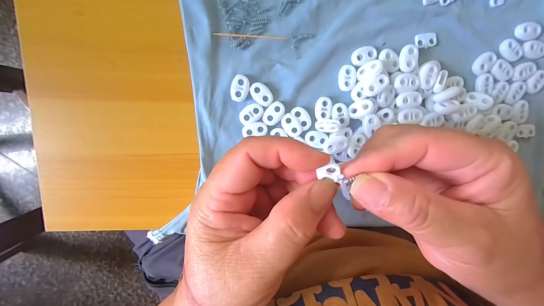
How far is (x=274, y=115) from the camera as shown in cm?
20.3

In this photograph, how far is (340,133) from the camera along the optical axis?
0.208m

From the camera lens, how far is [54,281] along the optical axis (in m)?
0.783

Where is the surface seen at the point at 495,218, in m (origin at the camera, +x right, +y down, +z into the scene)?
(0.101, 0.030, 0.105)

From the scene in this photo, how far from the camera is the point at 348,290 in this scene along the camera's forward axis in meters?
0.162

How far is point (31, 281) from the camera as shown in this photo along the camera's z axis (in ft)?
2.551

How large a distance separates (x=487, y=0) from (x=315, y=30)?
6.22 inches

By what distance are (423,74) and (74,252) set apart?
1.040 metres

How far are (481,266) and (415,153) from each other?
2.25 inches

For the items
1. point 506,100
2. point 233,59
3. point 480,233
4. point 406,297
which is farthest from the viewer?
point 506,100

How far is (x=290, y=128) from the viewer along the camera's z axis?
0.678 feet

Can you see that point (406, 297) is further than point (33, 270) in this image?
No

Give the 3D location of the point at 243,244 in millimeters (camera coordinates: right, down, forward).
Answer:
(-14, 45, 112)

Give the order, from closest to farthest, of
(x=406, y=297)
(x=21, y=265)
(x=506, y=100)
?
(x=406, y=297), (x=506, y=100), (x=21, y=265)

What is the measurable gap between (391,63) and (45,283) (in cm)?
117.9

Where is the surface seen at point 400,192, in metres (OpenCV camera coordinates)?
(0.060, 0.018, 0.108)

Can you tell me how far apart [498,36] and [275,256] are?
0.920ft

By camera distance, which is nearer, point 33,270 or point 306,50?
point 306,50

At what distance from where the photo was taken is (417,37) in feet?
0.681

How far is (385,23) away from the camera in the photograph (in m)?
0.203

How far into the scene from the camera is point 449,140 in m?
0.108

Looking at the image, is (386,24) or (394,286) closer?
(394,286)
